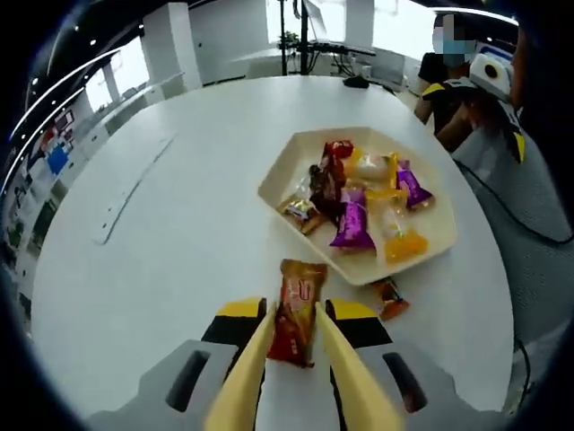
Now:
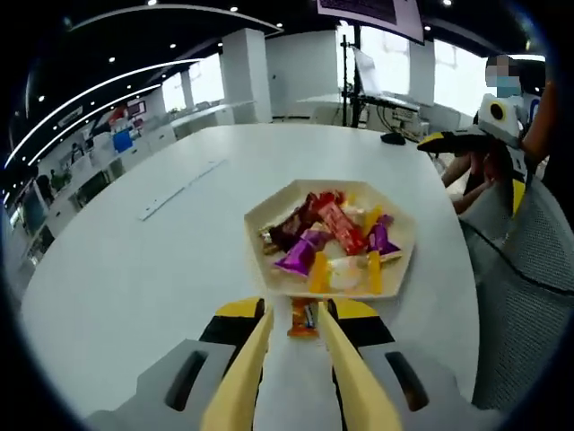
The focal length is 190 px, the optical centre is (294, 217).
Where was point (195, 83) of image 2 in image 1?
[117, 73]
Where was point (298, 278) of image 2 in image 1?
[364, 252]
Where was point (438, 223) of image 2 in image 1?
[438, 163]
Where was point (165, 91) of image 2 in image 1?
[89, 92]
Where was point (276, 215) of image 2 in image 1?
[288, 180]
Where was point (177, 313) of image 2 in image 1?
hidden
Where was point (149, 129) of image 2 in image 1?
[80, 136]
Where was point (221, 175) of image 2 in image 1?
[183, 150]
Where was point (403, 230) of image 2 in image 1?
[425, 174]
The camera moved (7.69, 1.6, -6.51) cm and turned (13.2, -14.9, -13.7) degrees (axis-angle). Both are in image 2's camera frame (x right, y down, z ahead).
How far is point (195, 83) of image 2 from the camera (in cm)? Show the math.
Same point in image 1: (117, 73)
Lens distortion: too large to triangulate
Depth ≈ 399.5 cm
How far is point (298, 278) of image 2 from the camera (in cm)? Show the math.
Same point in image 1: (364, 252)
Lens distortion: small
With the camera's turn undone = (364, 252) rotated by (-13.2, 14.9, 13.7) degrees = (418, 336)
Disparity in x = 418 - 298 = 120 px
Pixels from centre = 418 - 294 = 124 px
Depth = (focal length · move right - pixels from centre · move ahead) / disparity = (190 · 7.69 - 124 · (-6.51)) / 120 = (1461.1 - (-807.24)) / 120 = 2268.34 / 120 = 18.9 cm
